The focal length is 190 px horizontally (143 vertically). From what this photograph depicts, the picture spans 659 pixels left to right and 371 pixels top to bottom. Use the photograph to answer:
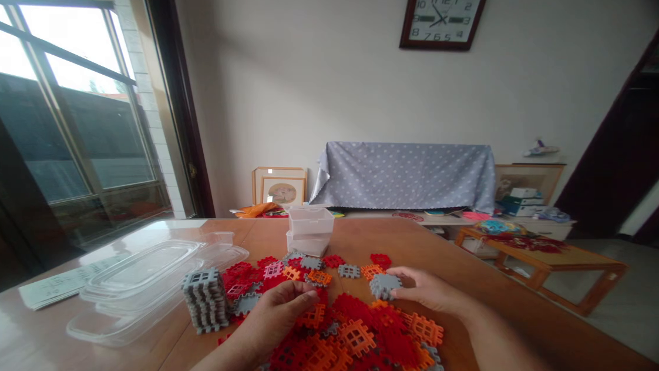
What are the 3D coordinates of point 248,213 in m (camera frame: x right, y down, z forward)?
(-0.657, 0.299, 1.422)

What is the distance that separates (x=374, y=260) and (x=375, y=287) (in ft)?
0.496

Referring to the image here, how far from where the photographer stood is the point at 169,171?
54.33 inches

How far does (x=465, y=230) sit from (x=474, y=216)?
405 mm

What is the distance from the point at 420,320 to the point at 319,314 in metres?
0.193

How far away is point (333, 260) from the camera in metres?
0.521

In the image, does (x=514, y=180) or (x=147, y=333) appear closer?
(x=147, y=333)

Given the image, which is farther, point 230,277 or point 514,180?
point 514,180

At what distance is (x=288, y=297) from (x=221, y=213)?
1780 millimetres

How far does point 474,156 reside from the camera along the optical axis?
1678 millimetres

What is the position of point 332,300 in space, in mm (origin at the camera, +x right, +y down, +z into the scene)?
(4, 324, 373)

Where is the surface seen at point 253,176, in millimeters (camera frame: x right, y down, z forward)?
(-711, -101, 1682)

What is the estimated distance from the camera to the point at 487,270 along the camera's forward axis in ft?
1.763

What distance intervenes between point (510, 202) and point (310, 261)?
2.263 meters

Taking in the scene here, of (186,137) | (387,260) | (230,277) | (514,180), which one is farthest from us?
(514,180)

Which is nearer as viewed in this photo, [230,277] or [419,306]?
[419,306]

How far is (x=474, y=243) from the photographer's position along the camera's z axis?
1.809 m

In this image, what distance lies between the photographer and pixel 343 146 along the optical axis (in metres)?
1.415

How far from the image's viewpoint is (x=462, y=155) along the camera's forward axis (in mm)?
1658

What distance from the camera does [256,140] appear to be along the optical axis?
1.589 m

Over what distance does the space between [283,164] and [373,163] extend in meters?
0.776

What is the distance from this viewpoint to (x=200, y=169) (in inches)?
54.21

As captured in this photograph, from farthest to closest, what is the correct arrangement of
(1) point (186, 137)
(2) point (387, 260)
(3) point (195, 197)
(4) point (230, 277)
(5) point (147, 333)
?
(3) point (195, 197), (1) point (186, 137), (2) point (387, 260), (4) point (230, 277), (5) point (147, 333)
